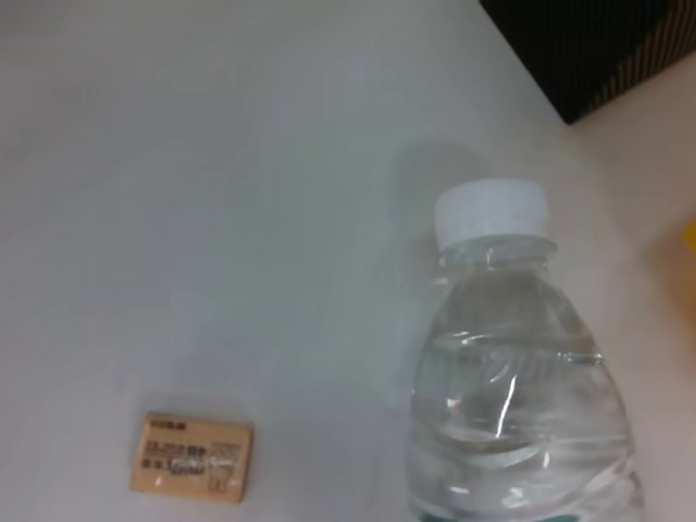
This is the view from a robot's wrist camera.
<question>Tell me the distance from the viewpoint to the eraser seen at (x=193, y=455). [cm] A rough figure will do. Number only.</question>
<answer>19</answer>
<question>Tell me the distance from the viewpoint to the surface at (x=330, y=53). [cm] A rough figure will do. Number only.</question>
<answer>23</answer>
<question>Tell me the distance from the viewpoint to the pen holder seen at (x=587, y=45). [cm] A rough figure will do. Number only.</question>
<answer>20</answer>
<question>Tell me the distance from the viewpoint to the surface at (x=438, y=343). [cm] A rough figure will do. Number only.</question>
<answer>21</answer>
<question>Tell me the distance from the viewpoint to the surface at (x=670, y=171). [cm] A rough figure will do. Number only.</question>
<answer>23</answer>
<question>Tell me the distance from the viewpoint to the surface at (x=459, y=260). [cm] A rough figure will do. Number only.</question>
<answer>20</answer>
